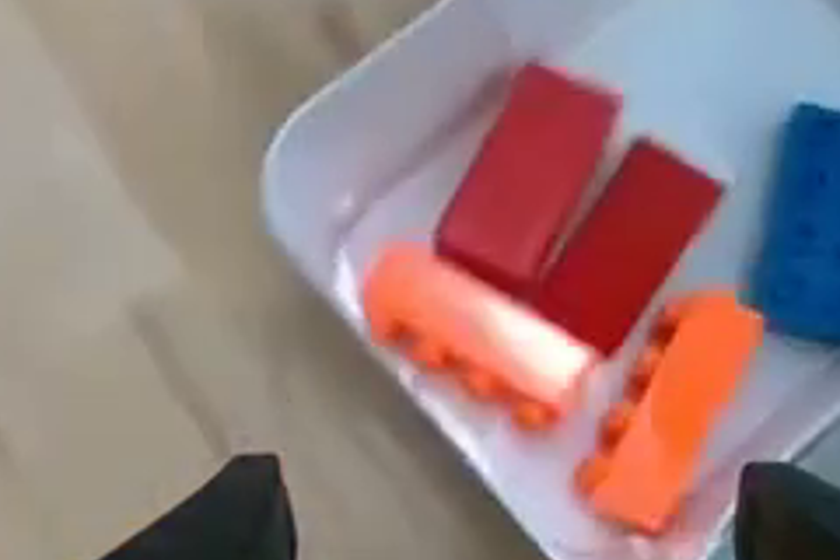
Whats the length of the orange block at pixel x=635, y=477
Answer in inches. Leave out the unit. 2.7
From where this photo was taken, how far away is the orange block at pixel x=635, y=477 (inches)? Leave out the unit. 11.7
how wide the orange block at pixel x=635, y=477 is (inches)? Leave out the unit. 1.0
